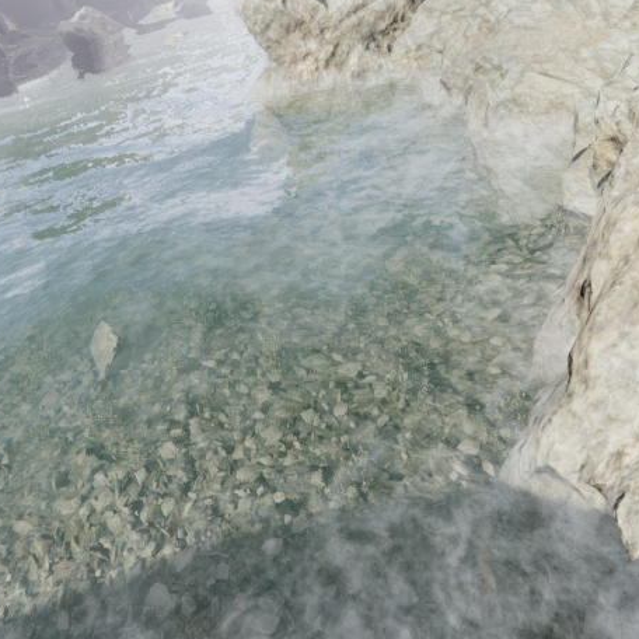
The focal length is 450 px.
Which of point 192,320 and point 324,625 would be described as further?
point 192,320

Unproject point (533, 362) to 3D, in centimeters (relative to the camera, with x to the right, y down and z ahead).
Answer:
(175, 35, 397)

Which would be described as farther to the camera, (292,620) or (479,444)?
(479,444)

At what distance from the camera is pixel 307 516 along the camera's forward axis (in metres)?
3.54

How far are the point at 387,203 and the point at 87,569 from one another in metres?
6.92

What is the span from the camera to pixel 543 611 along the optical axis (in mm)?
2814

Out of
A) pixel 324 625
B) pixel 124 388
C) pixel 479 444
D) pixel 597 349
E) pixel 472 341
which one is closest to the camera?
pixel 597 349

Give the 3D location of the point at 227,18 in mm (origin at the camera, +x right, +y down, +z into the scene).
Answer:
(-7045, -22837, 32599)

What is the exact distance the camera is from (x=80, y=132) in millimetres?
16013

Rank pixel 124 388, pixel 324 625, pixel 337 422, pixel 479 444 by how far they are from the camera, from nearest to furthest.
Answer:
pixel 324 625
pixel 479 444
pixel 337 422
pixel 124 388

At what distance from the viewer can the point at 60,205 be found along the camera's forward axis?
10.6 meters

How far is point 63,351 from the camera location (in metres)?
5.80

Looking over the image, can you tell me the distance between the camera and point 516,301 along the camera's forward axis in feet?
15.5

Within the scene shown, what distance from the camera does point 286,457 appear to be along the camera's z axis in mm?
3967

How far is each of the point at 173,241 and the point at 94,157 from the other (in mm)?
7741

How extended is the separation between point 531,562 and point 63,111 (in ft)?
78.4

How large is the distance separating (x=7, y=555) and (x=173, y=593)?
1.70 meters

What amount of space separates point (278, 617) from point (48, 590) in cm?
194

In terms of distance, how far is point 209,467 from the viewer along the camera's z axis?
4036mm

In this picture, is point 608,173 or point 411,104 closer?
point 608,173

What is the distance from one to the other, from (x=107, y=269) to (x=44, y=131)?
14.0 meters

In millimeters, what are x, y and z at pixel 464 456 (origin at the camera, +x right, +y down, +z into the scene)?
(1097, 1048, 3653)

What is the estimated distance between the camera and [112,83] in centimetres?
2245
